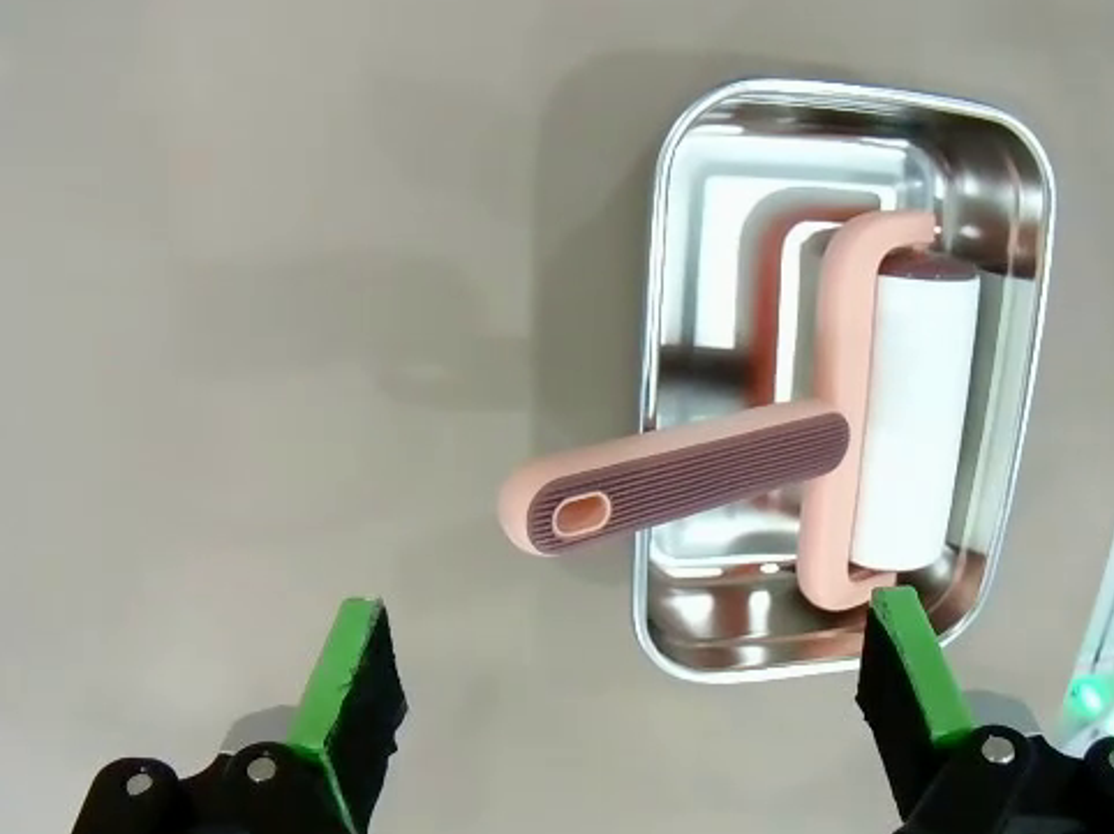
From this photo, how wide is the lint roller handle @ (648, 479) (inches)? The lint roller handle @ (648, 479) has a width of 0.9 in.
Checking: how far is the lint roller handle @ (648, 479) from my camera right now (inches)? The camera sees the lint roller handle @ (648, 479) at a depth of 8.2 in.
